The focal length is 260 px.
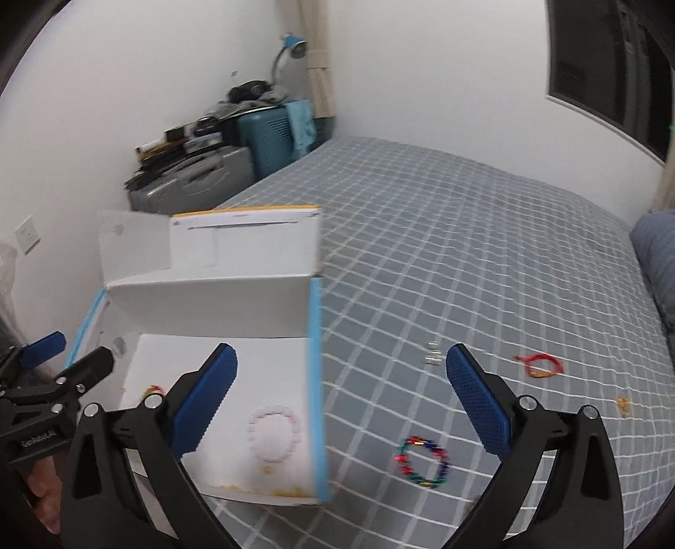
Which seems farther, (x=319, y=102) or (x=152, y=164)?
(x=319, y=102)

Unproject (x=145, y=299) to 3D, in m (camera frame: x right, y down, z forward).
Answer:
(-0.283, 0.034, 0.291)

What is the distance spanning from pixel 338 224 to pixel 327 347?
36.0 cm

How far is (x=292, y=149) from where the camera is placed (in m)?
0.981

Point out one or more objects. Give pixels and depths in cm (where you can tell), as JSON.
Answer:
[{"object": "multicoloured bead bracelet", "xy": [424, 463]}, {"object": "bed", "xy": [464, 236], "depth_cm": 60.1}]

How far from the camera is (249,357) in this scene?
1.109ft

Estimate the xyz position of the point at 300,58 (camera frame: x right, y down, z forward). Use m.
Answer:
(-0.215, -1.069, 0.937)

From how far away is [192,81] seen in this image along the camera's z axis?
2.246ft

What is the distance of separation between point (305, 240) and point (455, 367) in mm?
441

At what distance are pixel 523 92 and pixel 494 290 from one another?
88.2 centimetres

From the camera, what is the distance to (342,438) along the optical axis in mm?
256

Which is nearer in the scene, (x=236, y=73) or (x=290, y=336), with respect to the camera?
(x=290, y=336)

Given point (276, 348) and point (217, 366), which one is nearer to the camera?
point (217, 366)

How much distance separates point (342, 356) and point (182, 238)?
422mm

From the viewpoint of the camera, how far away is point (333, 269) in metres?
0.497

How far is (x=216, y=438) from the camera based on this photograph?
24.6 centimetres

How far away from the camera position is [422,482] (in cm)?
21.1

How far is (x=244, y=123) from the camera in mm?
812
